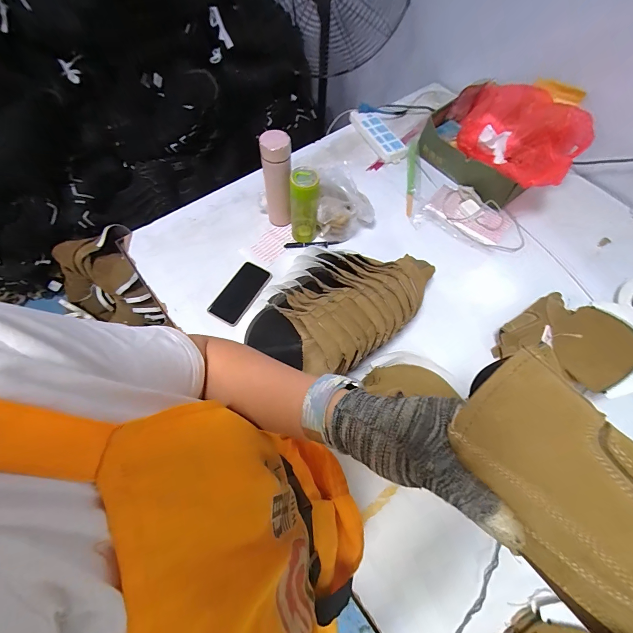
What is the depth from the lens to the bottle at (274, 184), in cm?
76.1
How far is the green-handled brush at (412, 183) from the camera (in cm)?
94.3
